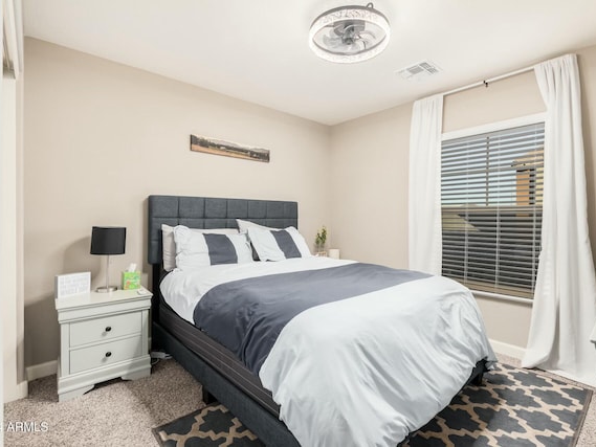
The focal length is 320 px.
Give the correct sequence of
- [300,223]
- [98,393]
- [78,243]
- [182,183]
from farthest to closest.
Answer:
[300,223] > [182,183] > [78,243] > [98,393]

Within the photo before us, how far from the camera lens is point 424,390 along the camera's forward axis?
153 cm

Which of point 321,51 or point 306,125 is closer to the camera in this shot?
point 321,51

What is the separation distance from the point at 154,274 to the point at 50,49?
2.02 meters

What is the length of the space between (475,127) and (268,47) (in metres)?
2.15

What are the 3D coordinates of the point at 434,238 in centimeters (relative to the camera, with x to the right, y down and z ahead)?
(149, 16, 347)

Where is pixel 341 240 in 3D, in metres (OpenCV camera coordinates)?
(0.63, 0.24, 4.59)

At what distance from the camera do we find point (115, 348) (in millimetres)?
2442

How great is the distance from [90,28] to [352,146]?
3062 millimetres

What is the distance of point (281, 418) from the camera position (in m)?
1.41

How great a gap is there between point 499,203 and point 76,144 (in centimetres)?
384

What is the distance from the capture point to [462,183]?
132 inches

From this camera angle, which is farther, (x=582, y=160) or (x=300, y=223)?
(x=300, y=223)

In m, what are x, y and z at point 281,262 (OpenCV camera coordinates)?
(-0.16, 0.38, 3.15)

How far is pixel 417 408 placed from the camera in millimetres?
1464

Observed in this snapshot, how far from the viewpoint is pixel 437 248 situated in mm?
3453

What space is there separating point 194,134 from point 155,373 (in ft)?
7.46

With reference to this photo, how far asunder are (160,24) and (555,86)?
3178mm

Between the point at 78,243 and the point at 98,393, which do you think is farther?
the point at 78,243

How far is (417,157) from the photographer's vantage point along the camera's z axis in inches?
142

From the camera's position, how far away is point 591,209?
8.30 ft

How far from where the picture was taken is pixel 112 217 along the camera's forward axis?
2925mm

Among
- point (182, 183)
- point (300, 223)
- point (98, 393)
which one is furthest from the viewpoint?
point (300, 223)
